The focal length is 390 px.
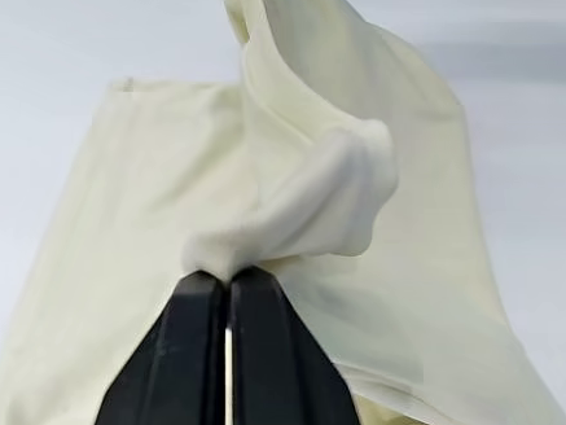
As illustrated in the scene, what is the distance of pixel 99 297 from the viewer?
0.730 ft

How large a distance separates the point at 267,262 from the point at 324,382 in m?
0.040

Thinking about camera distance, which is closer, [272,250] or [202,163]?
[272,250]

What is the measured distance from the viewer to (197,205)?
0.267m

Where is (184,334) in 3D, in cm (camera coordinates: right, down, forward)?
(-1.7, 2.1, 6.5)

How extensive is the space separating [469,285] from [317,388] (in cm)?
19.5

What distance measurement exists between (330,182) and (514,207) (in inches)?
8.41

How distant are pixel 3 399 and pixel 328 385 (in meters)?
0.207

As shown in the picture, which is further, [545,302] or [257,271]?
[545,302]

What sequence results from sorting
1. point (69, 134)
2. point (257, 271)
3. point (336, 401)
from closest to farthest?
1. point (336, 401)
2. point (257, 271)
3. point (69, 134)

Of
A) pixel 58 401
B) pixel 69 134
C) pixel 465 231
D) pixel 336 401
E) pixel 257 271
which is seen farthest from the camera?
pixel 69 134

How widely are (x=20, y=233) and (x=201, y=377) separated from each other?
0.268 m

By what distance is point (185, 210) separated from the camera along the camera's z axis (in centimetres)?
26.4

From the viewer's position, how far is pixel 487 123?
1.037ft

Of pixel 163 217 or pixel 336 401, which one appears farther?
pixel 163 217

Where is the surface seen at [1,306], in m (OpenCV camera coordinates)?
(-0.174, 0.058, 0.227)

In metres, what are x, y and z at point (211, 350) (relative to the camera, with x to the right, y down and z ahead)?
(-0.012, 0.023, 0.063)

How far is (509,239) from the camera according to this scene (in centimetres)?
24.8

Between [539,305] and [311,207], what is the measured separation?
0.187 metres

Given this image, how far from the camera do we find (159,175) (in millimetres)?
286

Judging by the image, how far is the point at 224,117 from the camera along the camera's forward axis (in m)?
0.318

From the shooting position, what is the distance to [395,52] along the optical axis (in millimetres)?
370

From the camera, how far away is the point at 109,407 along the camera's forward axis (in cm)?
5.6
